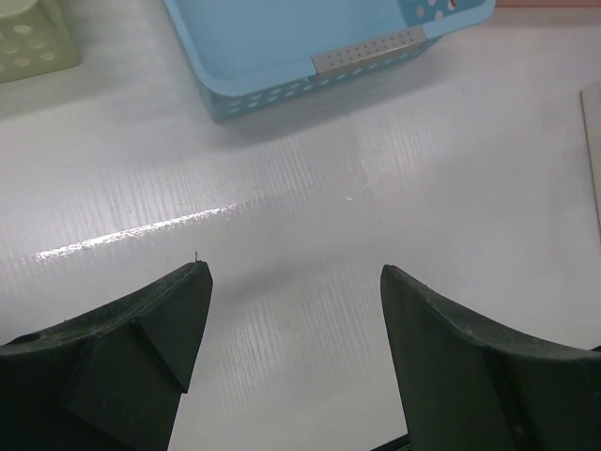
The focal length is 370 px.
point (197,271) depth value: 133 millimeters
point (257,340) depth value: 276 millimeters
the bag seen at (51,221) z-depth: Not in view
